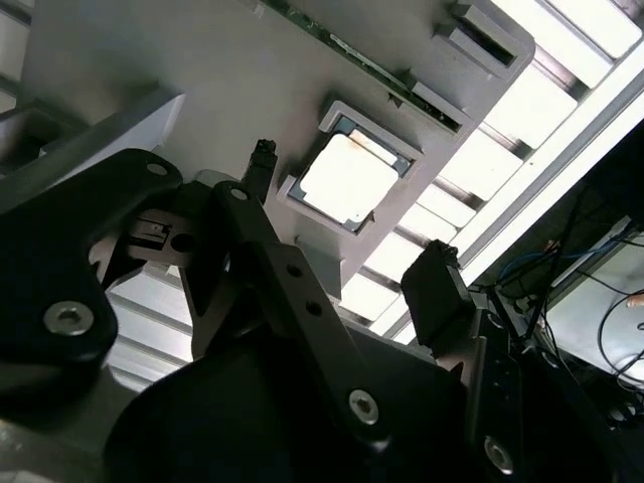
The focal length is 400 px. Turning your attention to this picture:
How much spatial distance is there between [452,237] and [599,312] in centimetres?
126.0

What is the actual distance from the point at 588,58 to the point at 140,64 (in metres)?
0.227

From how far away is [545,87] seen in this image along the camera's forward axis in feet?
0.683

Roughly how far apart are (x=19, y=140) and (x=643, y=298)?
4.942 feet

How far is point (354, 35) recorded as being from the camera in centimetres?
19.0

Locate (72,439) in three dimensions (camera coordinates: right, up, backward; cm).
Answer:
(-3.3, -2.7, -5.3)

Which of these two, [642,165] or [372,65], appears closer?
[372,65]

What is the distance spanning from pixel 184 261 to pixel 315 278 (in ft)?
0.118

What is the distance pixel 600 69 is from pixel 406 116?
10.2cm

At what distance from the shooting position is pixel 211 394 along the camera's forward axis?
6.2cm

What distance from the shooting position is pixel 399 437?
65 mm

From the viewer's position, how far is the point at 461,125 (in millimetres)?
191

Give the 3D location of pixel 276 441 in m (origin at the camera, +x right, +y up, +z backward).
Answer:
(-0.007, -0.031, -0.061)

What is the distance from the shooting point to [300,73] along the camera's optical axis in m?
0.201

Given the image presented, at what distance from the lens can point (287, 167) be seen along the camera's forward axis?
22.8 cm

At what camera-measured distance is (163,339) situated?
0.316 meters

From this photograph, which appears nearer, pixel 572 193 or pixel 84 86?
pixel 84 86

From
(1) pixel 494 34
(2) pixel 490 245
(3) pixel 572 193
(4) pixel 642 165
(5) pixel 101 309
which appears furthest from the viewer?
(3) pixel 572 193

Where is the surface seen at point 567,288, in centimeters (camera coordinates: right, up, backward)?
(73.8, -14.5, -118.3)

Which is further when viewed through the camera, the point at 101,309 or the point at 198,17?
the point at 198,17

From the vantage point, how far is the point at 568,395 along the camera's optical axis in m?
0.093

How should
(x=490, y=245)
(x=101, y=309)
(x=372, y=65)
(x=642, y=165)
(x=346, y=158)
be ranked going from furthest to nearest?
(x=642, y=165) > (x=490, y=245) > (x=346, y=158) > (x=372, y=65) > (x=101, y=309)

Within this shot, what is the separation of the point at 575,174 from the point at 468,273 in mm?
89
